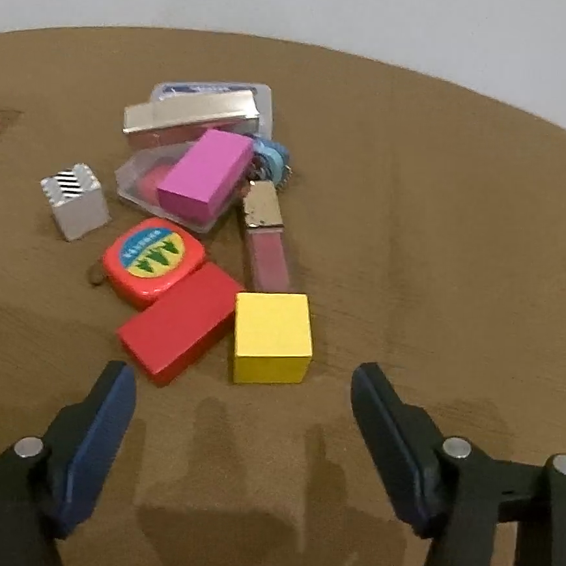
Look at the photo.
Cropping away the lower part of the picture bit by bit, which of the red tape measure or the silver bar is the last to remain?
the silver bar
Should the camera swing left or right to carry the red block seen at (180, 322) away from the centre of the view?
right
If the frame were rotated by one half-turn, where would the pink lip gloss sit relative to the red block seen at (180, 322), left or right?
left
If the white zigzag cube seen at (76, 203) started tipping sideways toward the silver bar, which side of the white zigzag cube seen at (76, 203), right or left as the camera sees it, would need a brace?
right
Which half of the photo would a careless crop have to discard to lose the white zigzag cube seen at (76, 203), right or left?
left
